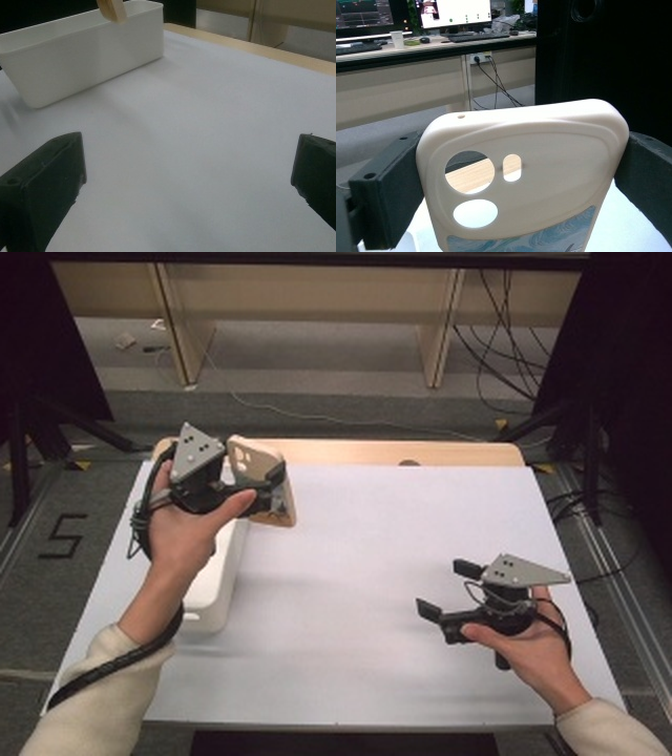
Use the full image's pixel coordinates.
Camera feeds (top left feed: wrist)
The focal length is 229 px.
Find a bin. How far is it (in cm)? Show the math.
Location: (81, 46)
Edges: (6, 75), (163, 21)
Span in the image = √((163 − 6)² + (75 − 21)²) = 166 px
Real span ≈ 26.5 cm
Distance from the camera = focal length × real span ÷ span in the image = 229 × 26.5 ÷ 166 = 36.6 cm
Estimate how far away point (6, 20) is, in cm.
52.9
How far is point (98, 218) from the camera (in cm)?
20.8
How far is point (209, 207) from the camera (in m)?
0.207
